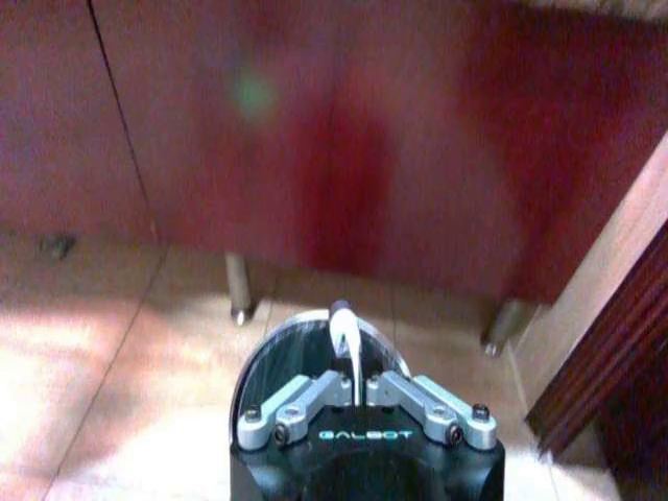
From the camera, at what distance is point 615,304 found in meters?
0.49

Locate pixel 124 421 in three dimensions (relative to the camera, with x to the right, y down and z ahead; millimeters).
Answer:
(-393, 226, 623)

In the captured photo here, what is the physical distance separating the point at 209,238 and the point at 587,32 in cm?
57.7

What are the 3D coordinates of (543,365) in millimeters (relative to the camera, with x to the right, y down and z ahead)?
(404, 159, 667)

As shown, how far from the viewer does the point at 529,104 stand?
0.44m

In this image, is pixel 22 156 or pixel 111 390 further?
pixel 111 390

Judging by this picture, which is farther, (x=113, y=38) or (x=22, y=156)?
(x=22, y=156)

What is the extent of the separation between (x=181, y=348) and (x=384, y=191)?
0.50 m

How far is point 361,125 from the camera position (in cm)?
46.9

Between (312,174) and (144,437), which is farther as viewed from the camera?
(144,437)

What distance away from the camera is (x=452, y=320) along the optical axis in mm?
825

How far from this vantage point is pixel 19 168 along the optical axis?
21.19 inches

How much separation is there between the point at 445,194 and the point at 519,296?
24.4 cm

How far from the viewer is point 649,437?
0.57 meters

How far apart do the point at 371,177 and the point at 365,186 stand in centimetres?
1.4

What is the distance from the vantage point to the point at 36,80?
45.8cm

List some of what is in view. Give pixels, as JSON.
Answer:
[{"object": "white tube", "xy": [343, 336]}]

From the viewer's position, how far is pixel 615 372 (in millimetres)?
499
